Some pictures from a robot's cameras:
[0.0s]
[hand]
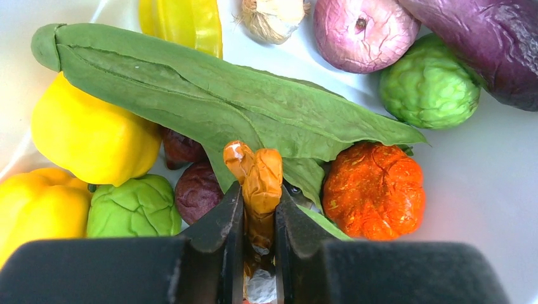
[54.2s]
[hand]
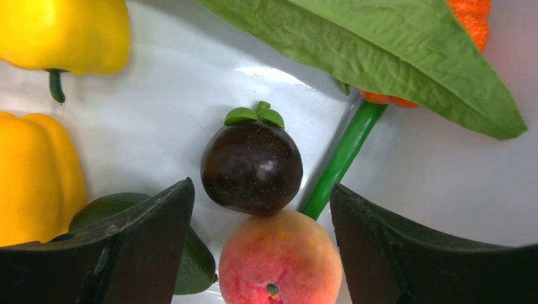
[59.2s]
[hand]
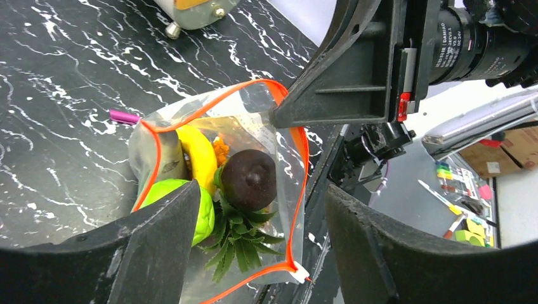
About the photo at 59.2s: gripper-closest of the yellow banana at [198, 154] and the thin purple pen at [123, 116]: yellow banana
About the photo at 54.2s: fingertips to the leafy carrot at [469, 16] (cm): 13.4
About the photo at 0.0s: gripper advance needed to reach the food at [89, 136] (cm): 3.0
